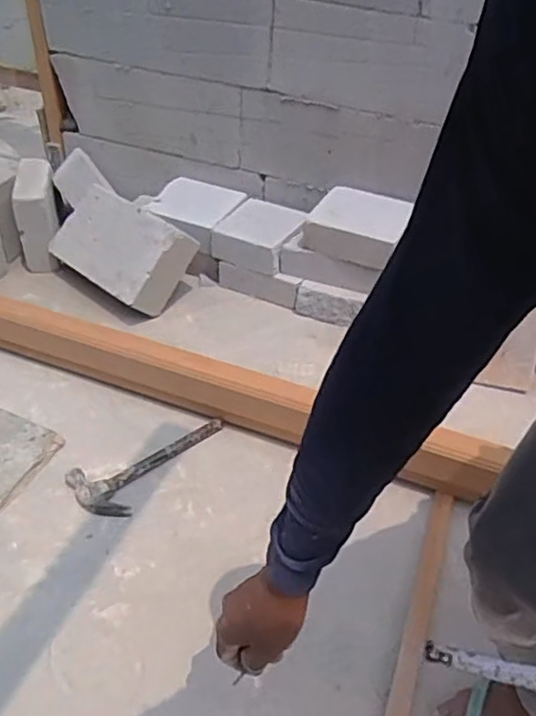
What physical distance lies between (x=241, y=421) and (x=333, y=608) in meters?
0.347

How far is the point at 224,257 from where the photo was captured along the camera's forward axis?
1391 millimetres

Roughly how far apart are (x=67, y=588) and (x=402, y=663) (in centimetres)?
47.5

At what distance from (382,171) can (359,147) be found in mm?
72

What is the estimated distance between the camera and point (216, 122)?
141.5 cm

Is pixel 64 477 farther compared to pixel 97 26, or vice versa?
pixel 97 26

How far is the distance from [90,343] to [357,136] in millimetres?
704

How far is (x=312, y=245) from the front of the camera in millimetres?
1303

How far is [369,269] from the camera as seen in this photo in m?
1.292

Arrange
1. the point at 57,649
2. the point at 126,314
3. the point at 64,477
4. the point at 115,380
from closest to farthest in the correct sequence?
the point at 57,649, the point at 64,477, the point at 115,380, the point at 126,314

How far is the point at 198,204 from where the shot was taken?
146.0 centimetres

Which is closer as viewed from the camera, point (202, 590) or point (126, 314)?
point (202, 590)

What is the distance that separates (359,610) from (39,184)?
111.5cm

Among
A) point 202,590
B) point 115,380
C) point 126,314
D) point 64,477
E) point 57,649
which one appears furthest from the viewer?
point 126,314

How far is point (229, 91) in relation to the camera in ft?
4.467

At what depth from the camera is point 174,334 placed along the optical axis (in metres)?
1.322

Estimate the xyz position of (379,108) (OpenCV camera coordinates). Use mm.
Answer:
(230, -515, 1273)

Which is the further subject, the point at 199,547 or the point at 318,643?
the point at 199,547

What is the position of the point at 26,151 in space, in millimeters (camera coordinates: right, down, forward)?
(-760, -652, 1969)

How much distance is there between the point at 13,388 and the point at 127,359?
0.244 metres

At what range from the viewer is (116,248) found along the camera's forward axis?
1.315 m

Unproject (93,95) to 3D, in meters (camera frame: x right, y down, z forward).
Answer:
(-0.418, -0.631, 1.497)

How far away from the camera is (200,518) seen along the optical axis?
995 millimetres
